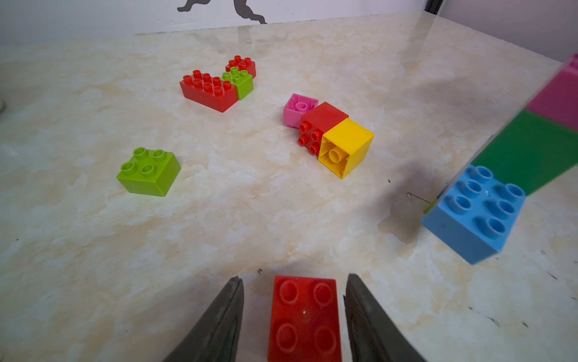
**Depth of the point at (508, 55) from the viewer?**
Its depth is about 42.0 centimeters.

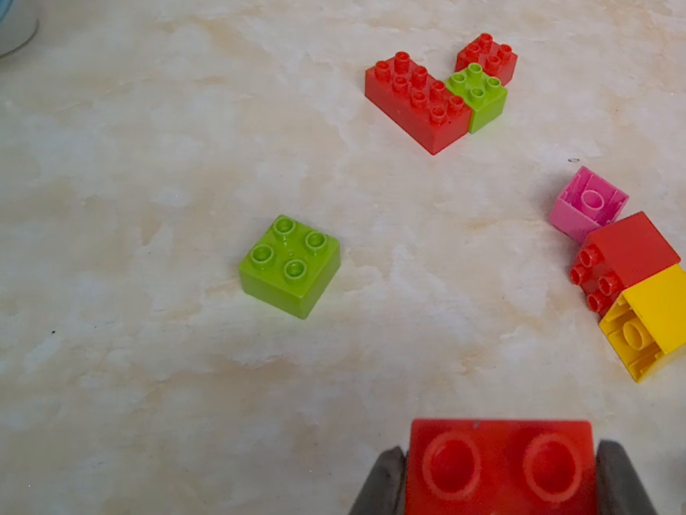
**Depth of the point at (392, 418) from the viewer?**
Its depth is about 22.6 centimeters.

